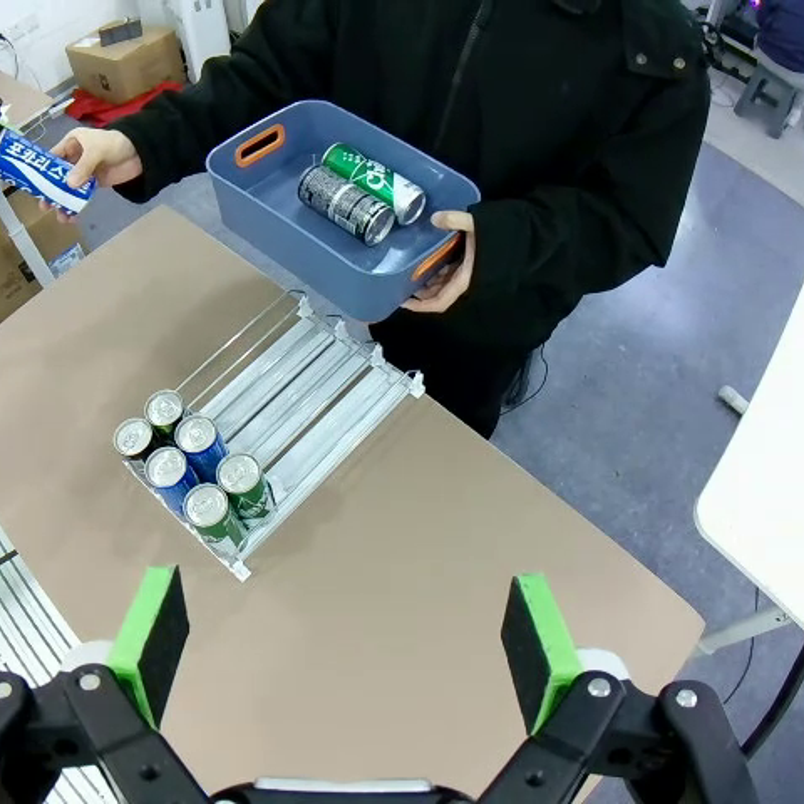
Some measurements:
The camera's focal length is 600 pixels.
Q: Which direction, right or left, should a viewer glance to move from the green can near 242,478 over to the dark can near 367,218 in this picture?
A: right
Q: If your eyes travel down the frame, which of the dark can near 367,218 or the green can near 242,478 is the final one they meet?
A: the green can
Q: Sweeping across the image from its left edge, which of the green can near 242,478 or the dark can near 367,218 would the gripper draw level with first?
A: the green can
